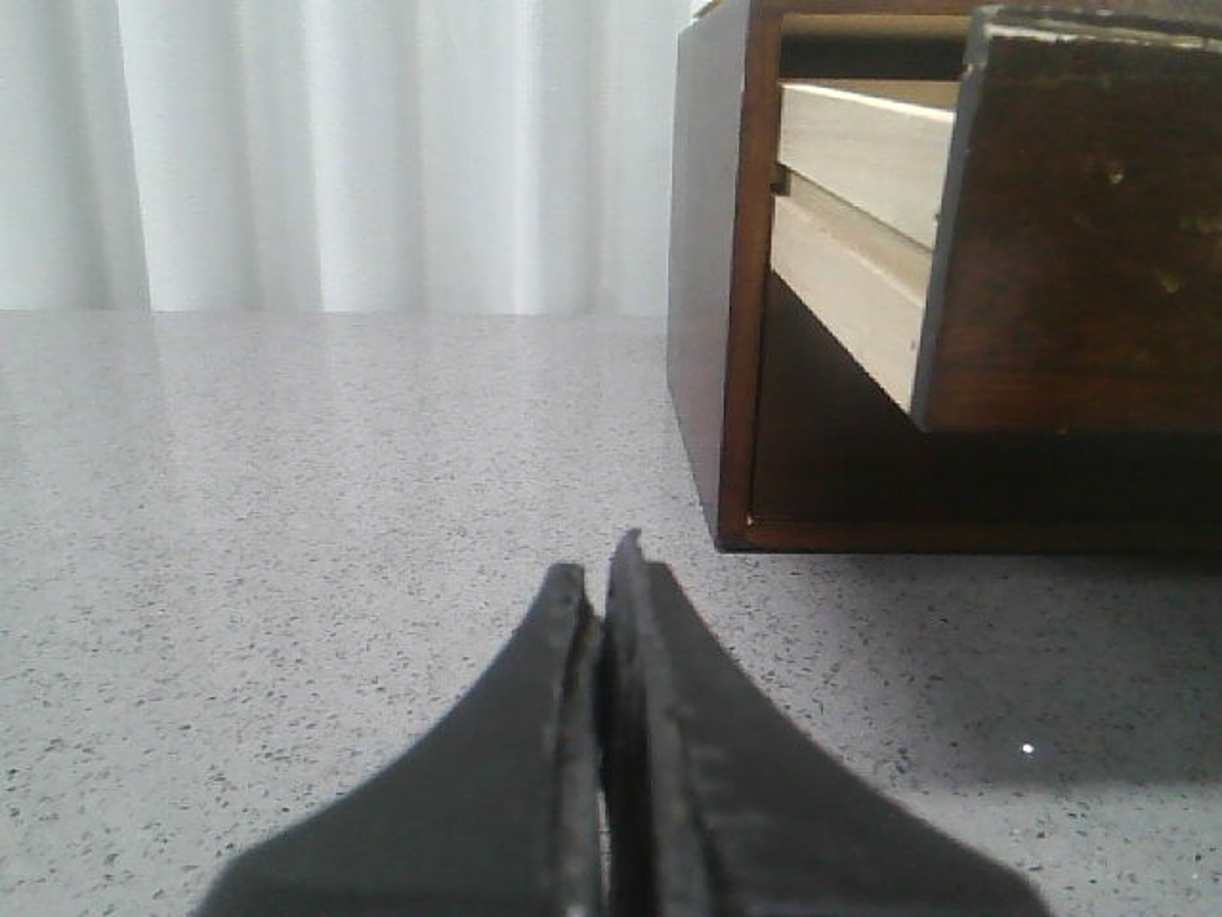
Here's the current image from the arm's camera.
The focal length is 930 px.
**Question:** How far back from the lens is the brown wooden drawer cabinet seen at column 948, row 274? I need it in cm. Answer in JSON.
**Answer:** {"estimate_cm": 18.1}

